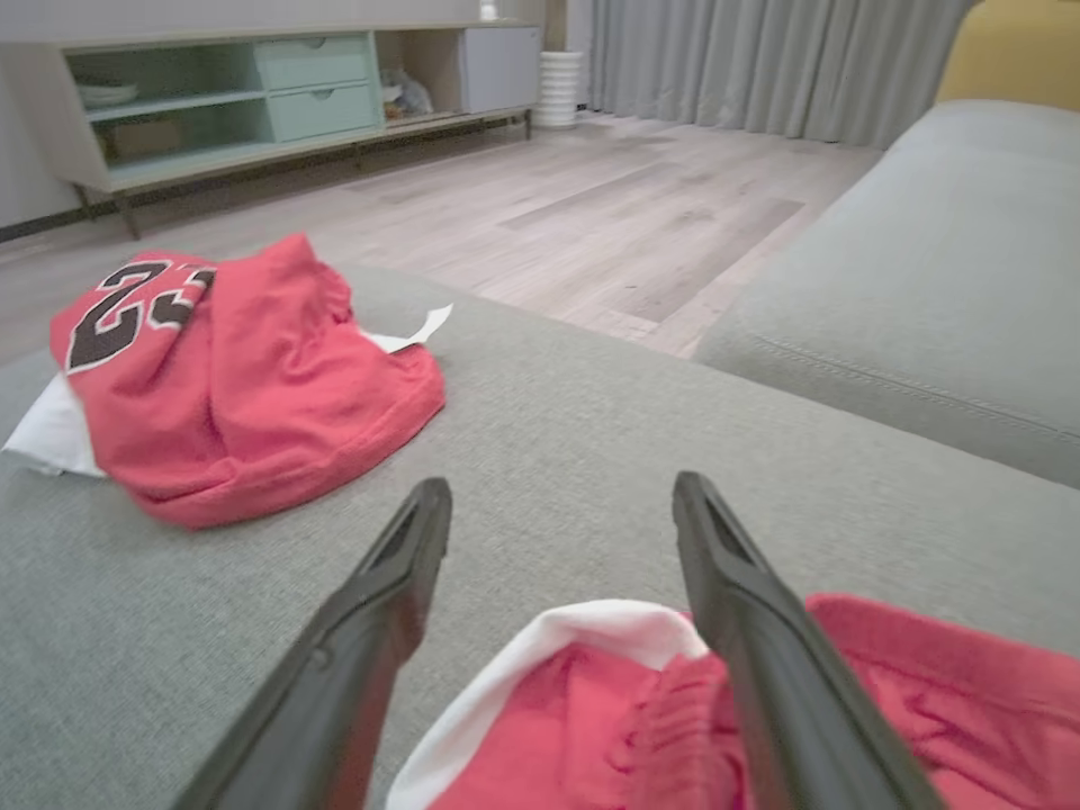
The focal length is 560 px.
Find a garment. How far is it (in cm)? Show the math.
Position in the image: (251, 403)
Opposite edges: (89, 431), (357, 324)
Size in the image = √((357 − 89)² + (431 − 324)²) = 289 px
Physical size ≈ 13.0 cm
Distance = focal length × physical size ÷ size in the image = 560 × 13.0 ÷ 289 = 25.2 cm
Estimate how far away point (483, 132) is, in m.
2.915
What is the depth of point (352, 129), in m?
1.993
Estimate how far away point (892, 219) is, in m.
0.652
